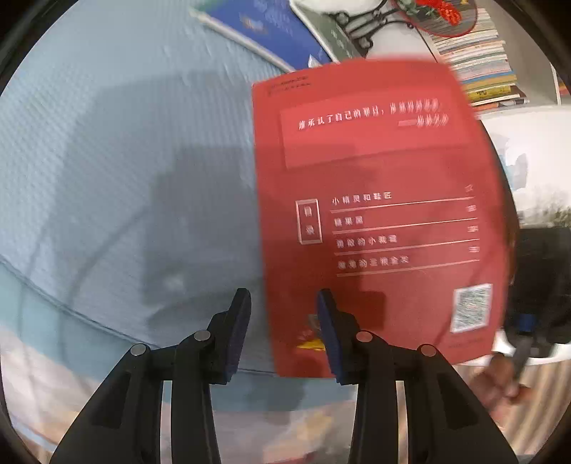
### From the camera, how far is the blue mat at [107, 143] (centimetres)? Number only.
7.4

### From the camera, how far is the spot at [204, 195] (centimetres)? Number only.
11.3

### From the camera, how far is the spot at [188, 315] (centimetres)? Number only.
10.1

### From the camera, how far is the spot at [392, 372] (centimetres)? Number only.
5.5

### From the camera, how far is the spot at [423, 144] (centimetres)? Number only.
9.7

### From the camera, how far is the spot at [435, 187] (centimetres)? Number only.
9.6

